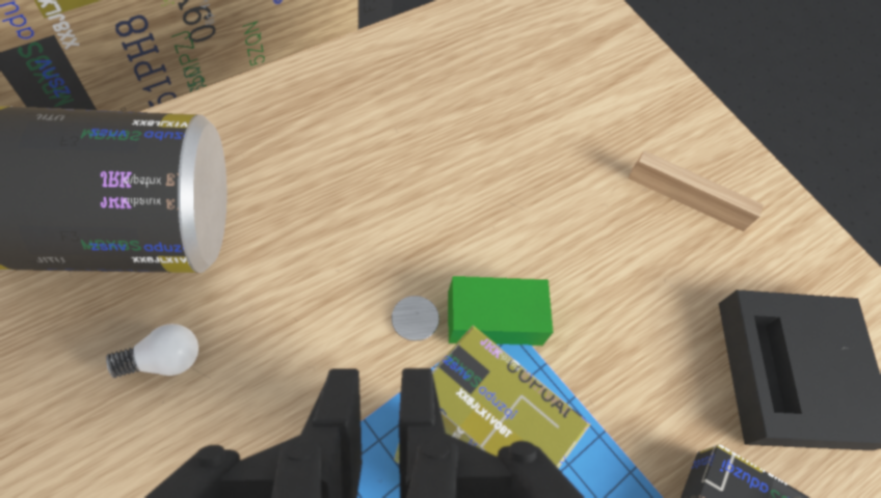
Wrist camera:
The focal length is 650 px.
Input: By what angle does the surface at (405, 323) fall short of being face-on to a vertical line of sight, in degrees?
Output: 0
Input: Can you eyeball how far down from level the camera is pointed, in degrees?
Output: 63
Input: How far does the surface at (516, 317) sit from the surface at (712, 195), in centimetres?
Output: 14.1
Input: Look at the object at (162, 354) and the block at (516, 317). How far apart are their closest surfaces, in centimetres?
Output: 11.8
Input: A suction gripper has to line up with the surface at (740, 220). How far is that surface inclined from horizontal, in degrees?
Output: 90
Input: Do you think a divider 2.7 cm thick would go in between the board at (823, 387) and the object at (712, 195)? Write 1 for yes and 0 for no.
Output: 1
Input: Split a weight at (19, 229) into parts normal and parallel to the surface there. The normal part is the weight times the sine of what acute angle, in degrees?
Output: 31
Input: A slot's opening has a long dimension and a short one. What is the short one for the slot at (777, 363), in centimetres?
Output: 1.4
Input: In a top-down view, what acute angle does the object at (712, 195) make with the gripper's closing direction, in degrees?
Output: 27
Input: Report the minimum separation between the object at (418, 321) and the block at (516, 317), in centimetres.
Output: 0.5
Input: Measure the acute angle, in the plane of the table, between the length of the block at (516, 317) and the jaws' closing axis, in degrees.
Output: 0
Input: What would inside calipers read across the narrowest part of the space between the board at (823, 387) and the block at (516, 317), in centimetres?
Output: 9.9
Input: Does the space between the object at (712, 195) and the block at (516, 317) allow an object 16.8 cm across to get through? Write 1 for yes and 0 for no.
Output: 0
